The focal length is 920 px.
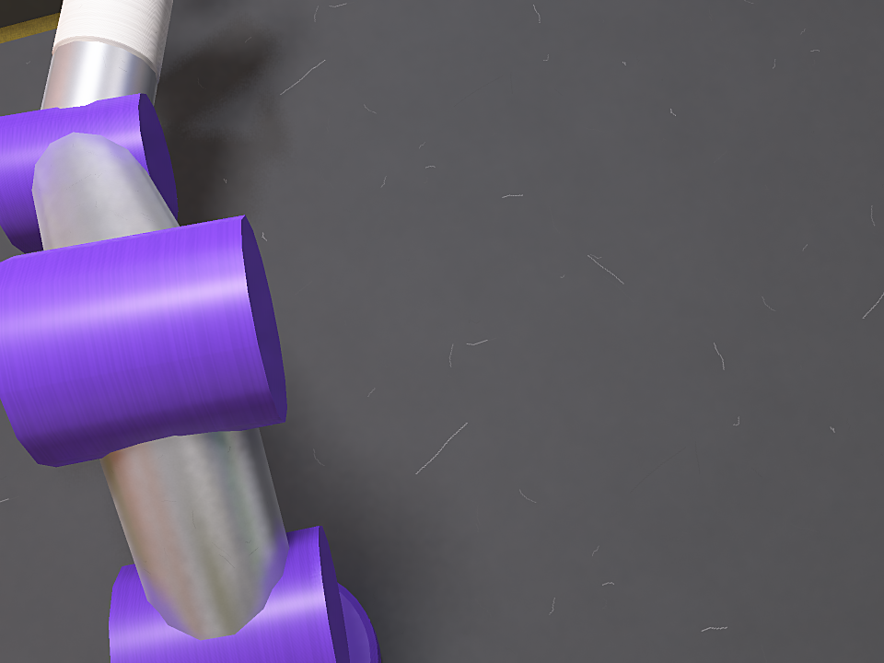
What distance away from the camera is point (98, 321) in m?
0.309

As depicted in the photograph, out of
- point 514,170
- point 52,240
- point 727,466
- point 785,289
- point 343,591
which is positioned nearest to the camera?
point 52,240

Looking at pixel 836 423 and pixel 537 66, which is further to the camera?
pixel 537 66

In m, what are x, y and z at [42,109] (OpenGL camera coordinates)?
(-0.233, 0.130, -0.538)

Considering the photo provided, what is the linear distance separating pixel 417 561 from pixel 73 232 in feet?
0.974

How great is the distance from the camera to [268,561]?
37.2 centimetres

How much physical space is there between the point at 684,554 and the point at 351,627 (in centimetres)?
21.0

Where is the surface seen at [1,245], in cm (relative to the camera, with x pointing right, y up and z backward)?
(-32.0, 6.3, -67.1)

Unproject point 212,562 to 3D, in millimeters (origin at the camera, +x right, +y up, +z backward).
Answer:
(-88, -88, -354)

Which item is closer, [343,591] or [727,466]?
[343,591]

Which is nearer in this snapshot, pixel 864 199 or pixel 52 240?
pixel 52 240

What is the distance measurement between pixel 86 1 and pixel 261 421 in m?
0.341

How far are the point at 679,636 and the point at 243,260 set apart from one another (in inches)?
14.80

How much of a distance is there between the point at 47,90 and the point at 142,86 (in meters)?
0.053

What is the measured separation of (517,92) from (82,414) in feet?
1.639

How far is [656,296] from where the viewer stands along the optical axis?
2.128 ft

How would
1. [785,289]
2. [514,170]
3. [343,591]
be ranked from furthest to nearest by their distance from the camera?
1. [514,170]
2. [785,289]
3. [343,591]

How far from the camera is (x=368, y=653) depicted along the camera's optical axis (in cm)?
51.6

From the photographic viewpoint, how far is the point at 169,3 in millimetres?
584

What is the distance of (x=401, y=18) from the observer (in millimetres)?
760

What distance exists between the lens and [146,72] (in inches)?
21.93

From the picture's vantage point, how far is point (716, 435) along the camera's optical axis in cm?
60.5

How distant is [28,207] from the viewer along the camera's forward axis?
1.675ft
